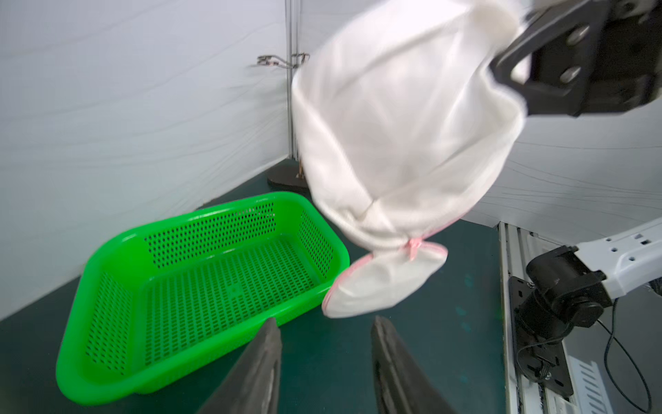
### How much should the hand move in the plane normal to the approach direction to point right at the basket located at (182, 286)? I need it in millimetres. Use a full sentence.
Aligning the claw with the basket located at (182, 286) in the tool frame takes 264 millimetres left and 237 millimetres down.

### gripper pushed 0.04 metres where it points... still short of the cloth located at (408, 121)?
Yes.

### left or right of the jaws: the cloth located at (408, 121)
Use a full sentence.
Relative to the end effector, the cloth located at (408, 121) falls on the right.

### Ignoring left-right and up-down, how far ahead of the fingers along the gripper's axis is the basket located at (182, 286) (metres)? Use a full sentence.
To be level with the basket located at (182, 286), the gripper must still advance 0.250 metres.

